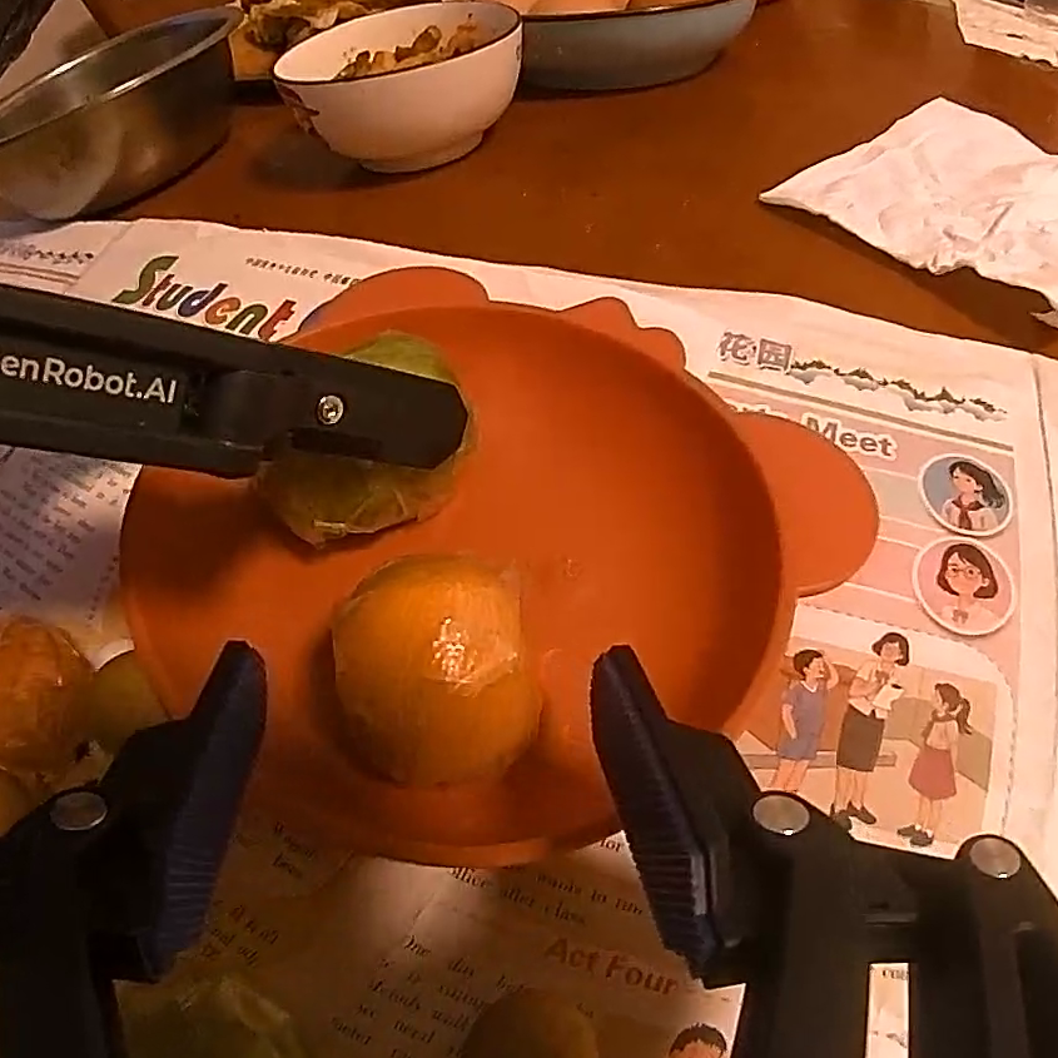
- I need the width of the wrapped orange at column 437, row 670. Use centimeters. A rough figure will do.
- 3 cm
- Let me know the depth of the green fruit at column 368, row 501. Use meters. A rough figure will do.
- 0.17 m
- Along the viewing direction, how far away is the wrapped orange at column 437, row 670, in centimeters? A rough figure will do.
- 12 cm
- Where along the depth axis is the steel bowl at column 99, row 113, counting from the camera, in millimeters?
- 322 mm
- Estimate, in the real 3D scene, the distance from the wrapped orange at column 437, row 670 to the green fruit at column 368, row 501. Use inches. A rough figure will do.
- 2 in
